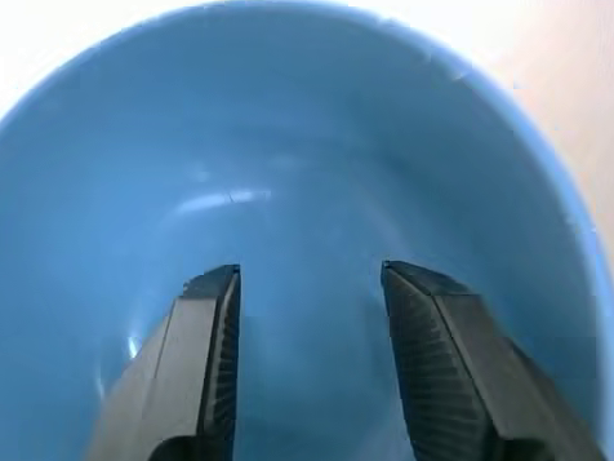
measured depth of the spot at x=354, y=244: 5.0 inches
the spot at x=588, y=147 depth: 4.6 inches
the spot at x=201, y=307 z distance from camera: 2.9 inches
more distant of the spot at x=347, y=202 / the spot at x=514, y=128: the spot at x=347, y=202
